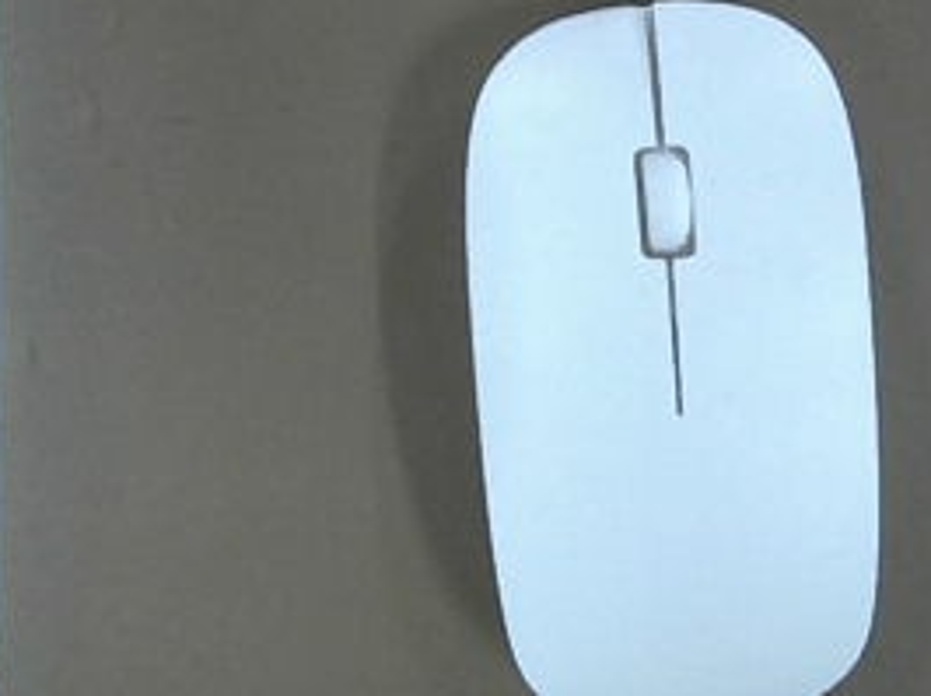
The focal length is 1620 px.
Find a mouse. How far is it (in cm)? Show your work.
Location: (659, 180)
Opposite edges: (477, 377), (872, 351)
Size in pixels = √((872 − 477)² + (377 − 351)²) = 396 px
Physical size ≈ 5.7 cm
Depth = focal length × physical size / size in pixels = 1620 × 5.7 / 396 = 23.3 cm
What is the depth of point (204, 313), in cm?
25.0
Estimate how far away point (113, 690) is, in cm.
26.3
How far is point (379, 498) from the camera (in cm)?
25.8
